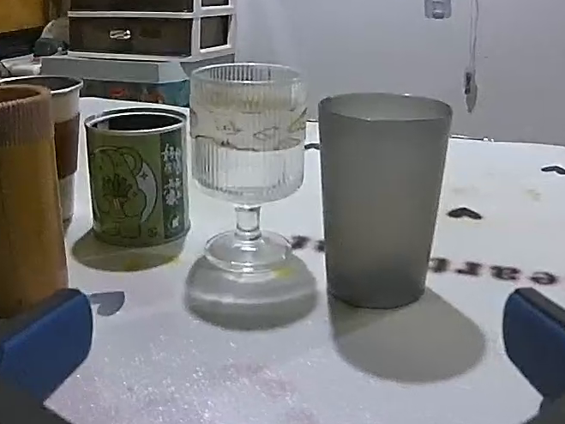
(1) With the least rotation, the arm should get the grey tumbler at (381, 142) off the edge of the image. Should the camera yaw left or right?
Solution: Left
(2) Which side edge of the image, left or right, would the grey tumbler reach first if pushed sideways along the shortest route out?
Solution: Right
